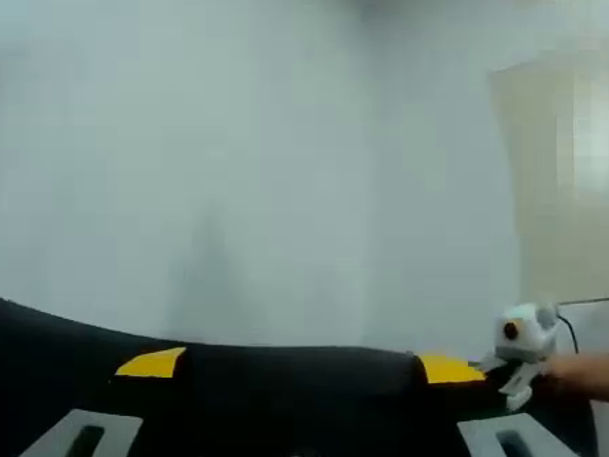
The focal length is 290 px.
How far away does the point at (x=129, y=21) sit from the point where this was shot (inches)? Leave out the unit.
19.8

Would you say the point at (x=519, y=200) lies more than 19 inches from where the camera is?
Yes.

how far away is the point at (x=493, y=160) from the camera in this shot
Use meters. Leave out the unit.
0.712

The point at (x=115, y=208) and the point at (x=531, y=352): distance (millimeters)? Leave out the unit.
729

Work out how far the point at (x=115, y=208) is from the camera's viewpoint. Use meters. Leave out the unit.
0.506

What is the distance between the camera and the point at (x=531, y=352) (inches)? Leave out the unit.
9.2

